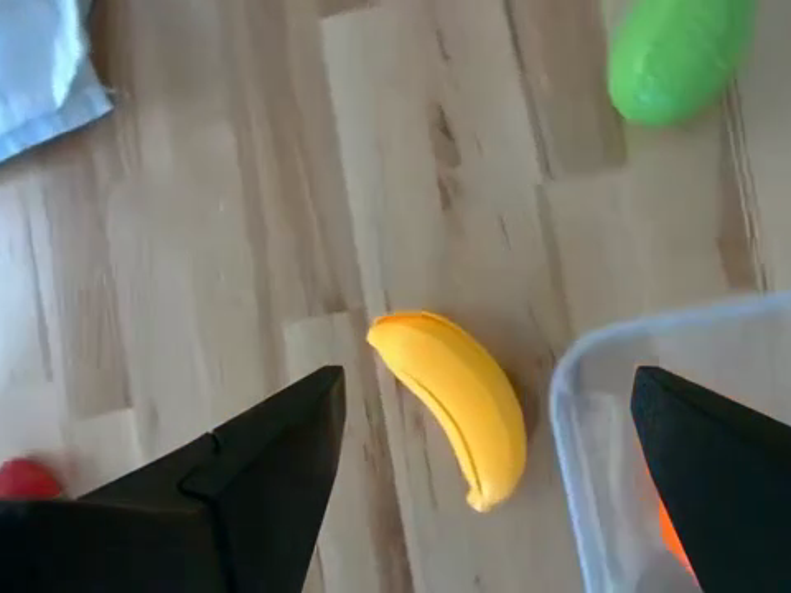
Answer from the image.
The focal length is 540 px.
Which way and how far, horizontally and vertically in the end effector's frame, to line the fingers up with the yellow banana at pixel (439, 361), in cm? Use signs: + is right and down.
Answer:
-1.6, 4.4
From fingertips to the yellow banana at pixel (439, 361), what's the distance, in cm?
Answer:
11.4
